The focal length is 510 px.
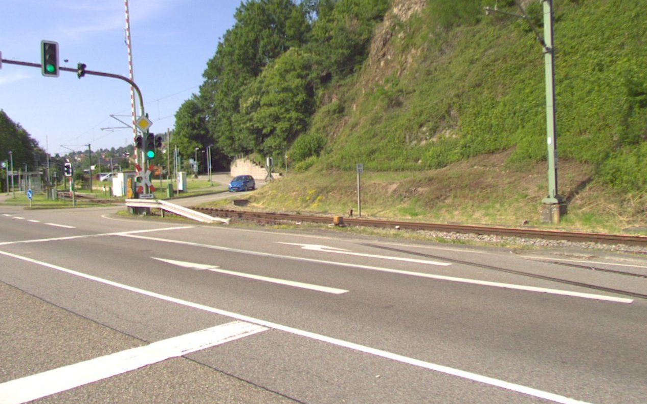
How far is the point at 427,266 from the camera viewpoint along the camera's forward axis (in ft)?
33.4

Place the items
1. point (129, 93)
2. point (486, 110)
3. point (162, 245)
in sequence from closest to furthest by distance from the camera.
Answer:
point (162, 245)
point (129, 93)
point (486, 110)

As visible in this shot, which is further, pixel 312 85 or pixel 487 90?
pixel 312 85

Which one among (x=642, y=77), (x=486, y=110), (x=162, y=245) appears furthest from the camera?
(x=486, y=110)

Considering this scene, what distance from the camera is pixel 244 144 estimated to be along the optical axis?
77124mm

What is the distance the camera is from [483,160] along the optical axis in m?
24.4

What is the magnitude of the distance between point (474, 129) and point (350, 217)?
8278 millimetres

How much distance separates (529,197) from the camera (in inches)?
764

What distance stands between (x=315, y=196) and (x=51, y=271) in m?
20.2

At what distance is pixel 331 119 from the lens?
213 ft

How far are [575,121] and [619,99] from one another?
1660 millimetres

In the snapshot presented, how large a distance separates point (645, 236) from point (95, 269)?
46.7ft

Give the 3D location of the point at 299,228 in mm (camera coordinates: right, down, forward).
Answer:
(-971, 1030, 20395)

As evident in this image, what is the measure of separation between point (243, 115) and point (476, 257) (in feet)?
219

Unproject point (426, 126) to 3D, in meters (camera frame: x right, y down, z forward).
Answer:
(5.79, -4.15, 29.12)

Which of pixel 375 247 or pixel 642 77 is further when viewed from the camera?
pixel 642 77

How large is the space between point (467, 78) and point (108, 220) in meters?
21.6

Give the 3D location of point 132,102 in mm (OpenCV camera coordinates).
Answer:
(-9183, -4641, 23736)

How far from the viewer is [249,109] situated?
72943mm

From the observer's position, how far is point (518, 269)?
9583 millimetres

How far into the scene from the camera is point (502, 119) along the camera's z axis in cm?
2511

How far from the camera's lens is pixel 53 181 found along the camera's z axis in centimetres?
5807

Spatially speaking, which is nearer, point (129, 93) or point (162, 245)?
point (162, 245)
